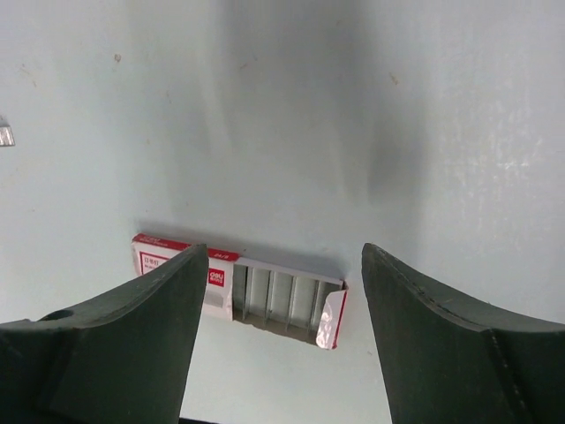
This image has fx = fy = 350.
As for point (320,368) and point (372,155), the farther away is point (320,368).
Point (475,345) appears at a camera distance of 61 millimeters.
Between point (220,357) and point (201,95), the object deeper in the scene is point (220,357).
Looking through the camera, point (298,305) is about 186 millimeters away.
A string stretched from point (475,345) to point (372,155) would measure 109 millimeters.
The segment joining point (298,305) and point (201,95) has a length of 120 millimeters.
